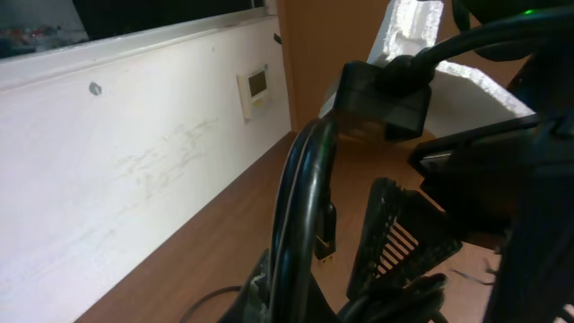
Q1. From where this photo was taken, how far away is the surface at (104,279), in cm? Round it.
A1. around 51 centimeters

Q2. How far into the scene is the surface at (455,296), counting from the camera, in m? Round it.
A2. around 0.45 meters

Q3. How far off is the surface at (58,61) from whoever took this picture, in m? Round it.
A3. around 0.42 meters

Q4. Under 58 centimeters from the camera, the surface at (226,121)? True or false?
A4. false

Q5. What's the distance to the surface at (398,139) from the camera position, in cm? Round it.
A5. around 13 centimeters

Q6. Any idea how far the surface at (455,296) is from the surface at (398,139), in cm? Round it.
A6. around 44 centimeters

